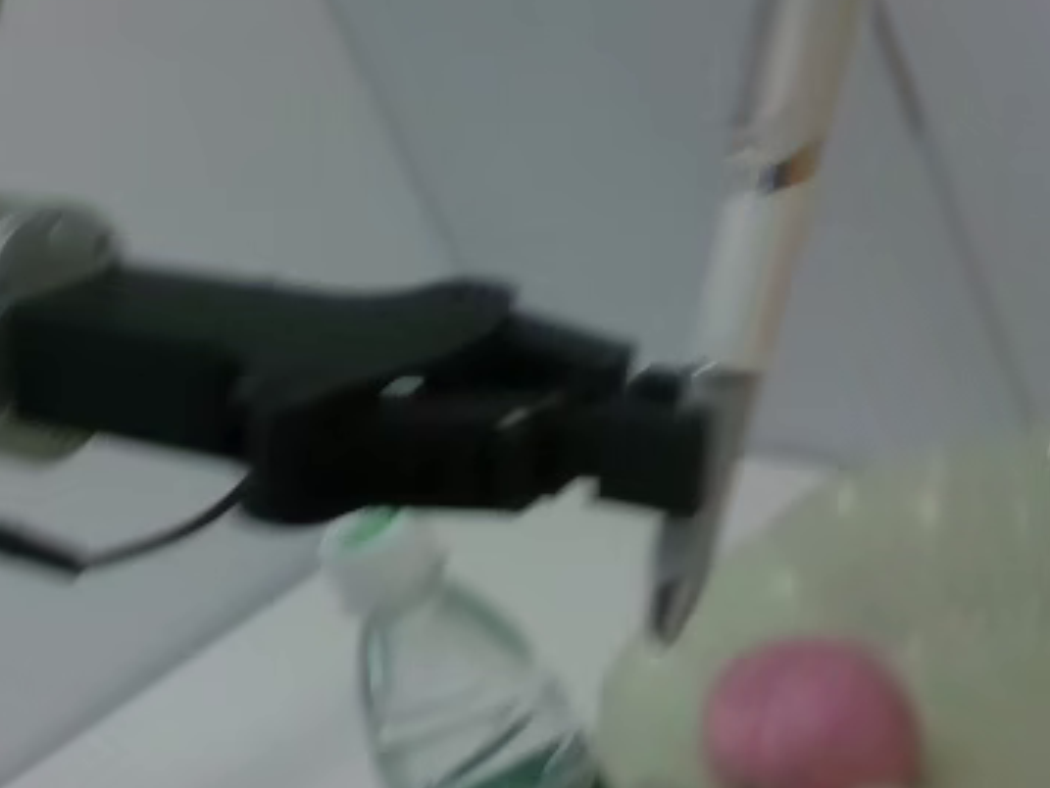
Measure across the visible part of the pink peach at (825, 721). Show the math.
True size ≈ 6.5 cm
Endpoints: (706, 765), (903, 694)
Apparent size = √((903 - 706)² + (765 - 694)²) = 209 px
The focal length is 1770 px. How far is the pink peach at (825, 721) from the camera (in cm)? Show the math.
Depth = focal length · true size / apparent size = 1770 · 6.5 / 209 = 55.0 cm
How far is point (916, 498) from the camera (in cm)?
65.4
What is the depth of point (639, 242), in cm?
85.4
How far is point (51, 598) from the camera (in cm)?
96.4
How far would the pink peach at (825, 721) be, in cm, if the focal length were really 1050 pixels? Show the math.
Depth = focal length · true size / apparent size = 1050 · 6.5 / 209 = 32.7 cm
